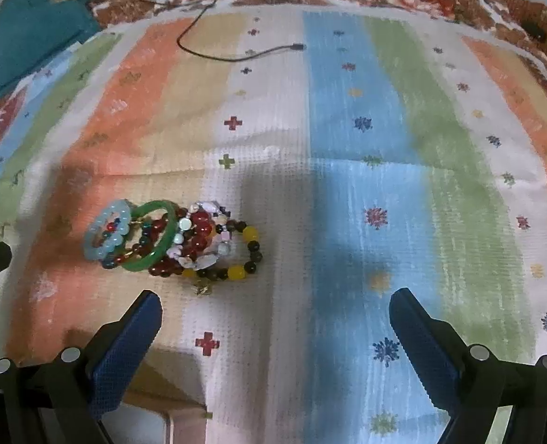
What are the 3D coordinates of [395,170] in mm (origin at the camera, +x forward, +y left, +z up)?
(259, -119, 50)

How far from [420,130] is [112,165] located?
35.5 centimetres

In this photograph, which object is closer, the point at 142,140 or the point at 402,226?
the point at 402,226

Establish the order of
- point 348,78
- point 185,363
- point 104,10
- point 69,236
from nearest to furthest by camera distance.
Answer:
point 185,363 < point 69,236 < point 348,78 < point 104,10

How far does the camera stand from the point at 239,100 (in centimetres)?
32.1

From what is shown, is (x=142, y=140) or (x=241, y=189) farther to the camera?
(x=142, y=140)

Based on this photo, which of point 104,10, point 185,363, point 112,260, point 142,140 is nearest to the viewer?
point 185,363

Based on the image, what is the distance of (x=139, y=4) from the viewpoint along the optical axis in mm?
537

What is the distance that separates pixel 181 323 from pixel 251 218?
10.7cm

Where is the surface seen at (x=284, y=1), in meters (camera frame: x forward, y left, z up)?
(0.475, -0.020, 0.462)

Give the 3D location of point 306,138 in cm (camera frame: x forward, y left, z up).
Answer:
(28.6, -3.3, 8.6)

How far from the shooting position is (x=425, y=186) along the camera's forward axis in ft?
0.825

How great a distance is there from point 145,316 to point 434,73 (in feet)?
1.524

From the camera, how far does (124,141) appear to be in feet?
1.011

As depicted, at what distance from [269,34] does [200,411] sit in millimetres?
499

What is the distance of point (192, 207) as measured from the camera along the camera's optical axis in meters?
0.237

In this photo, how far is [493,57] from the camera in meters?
0.382

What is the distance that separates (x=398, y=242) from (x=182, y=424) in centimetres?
21.5

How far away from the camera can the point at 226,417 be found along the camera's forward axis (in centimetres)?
17.6

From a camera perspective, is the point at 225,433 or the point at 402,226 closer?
the point at 225,433

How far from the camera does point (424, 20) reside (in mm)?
439

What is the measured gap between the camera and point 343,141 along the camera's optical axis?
0.918 ft

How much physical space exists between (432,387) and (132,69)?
515mm
